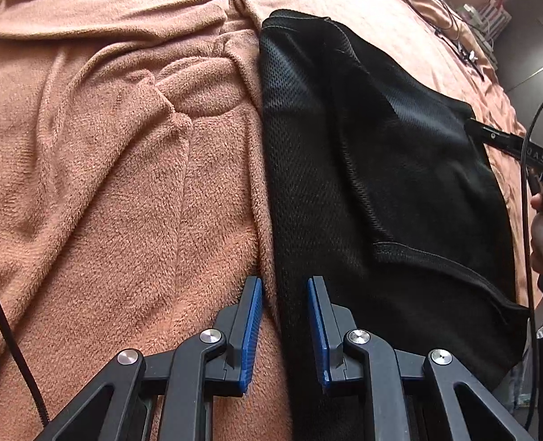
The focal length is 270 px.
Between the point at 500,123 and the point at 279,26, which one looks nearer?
the point at 279,26

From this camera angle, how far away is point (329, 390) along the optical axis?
0.07 metres

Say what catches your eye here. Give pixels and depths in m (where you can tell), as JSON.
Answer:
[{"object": "brown bed cover", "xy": [79, 126], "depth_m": 0.097}, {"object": "black mesh garment", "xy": [369, 170]}]

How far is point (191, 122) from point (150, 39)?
0.202 feet

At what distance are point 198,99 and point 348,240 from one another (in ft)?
0.34

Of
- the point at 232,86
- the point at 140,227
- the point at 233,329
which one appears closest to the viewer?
the point at 233,329

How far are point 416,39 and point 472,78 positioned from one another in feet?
0.68

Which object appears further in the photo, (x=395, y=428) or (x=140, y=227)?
(x=140, y=227)

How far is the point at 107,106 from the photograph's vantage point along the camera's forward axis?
0.341 feet

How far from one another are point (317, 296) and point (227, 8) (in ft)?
0.67

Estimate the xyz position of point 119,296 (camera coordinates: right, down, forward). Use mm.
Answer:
(-57, 29, 89)

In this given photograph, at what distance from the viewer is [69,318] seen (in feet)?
0.25

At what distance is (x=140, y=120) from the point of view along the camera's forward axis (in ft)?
0.35

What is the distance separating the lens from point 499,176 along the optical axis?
269 millimetres

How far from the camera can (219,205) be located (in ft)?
0.38

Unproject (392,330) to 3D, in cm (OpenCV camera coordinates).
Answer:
(6.0, 5.6, 12.0)

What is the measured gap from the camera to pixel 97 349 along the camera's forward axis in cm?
7.8

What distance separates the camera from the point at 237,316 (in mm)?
87
